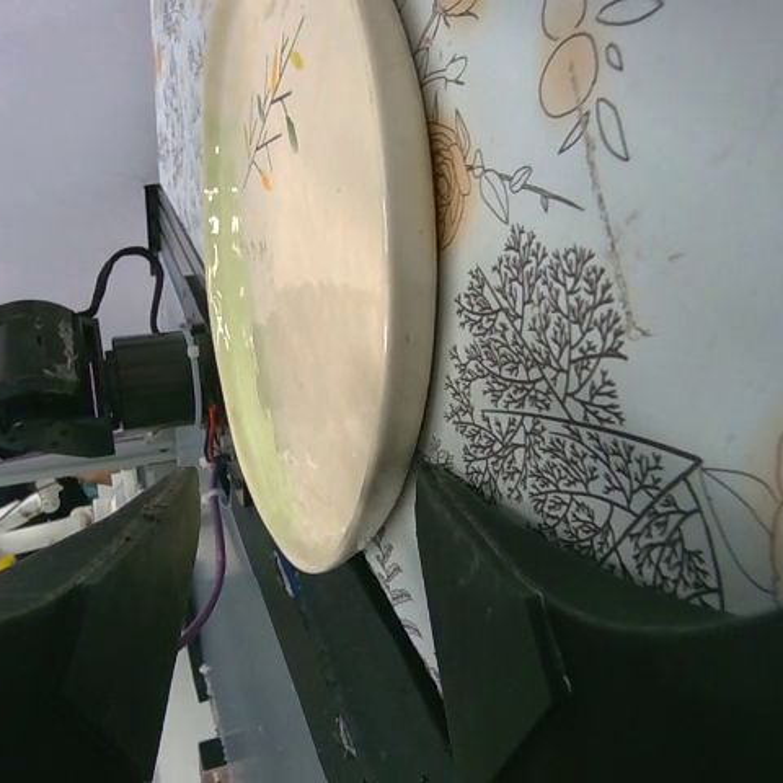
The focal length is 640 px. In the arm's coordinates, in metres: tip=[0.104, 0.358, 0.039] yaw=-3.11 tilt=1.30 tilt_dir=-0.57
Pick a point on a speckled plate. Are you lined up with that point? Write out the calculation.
Speckled plate: pixel (318, 175)
Spot straight below the gripper: (366, 472)
Error right in the picture ≈ -0.049 m
Error up in the picture ≈ 0.069 m
Picture right, in the arm's axes = (cos(yaw), sin(yaw)) = (cos(-3.11), sin(-3.11)) = (-1.000, -0.032)
Picture up, in the arm's axes = (-sin(yaw), cos(yaw)) = (0.032, -1.000)
Move = error right × picture right + error up × picture up = -0.049 × (-1.000, -0.032) + 0.069 × (0.032, -1.000) = (0.051, -0.067) m
Goal = tip + move = (0.104, 0.358) + (0.051, -0.067) = (0.155, 0.291) m
Length of the move = √(0.051² + (-0.067)²) = 0.084 m
Lined up (within 0.02 m)? 0.084 ≥ 0.02, so no
